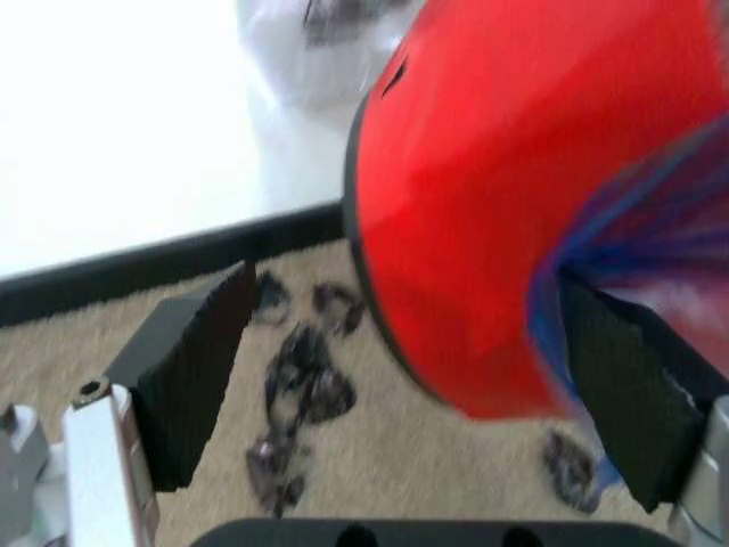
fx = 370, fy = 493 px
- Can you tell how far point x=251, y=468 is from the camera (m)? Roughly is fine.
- About 0.36 meters from the camera.
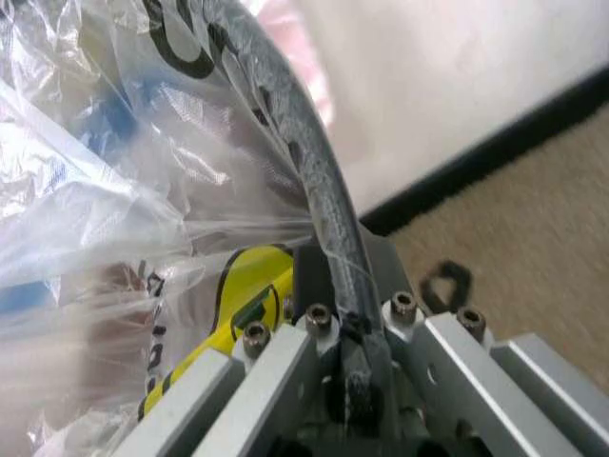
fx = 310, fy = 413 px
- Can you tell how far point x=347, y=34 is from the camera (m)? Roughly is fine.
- About 0.35 meters from the camera.
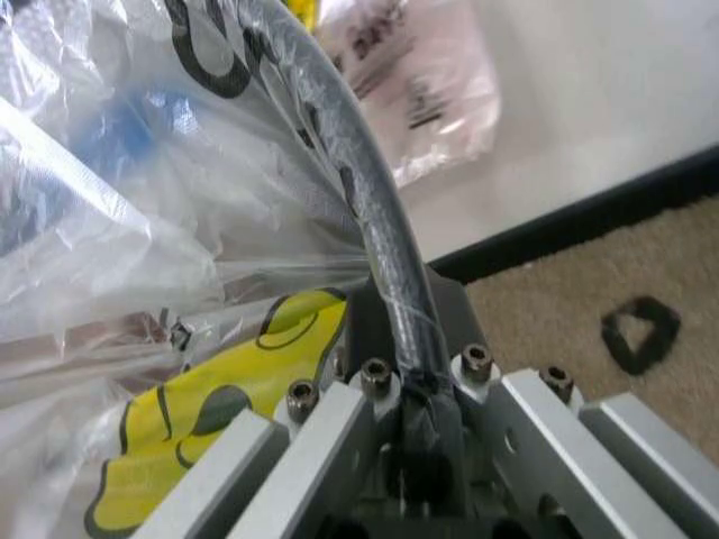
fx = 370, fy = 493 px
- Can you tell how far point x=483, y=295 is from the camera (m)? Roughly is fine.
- About 0.51 meters from the camera.
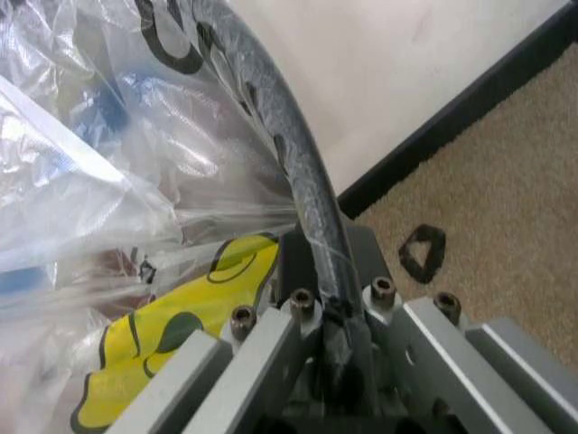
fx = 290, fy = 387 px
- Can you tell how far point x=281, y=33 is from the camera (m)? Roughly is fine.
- About 0.34 meters from the camera.
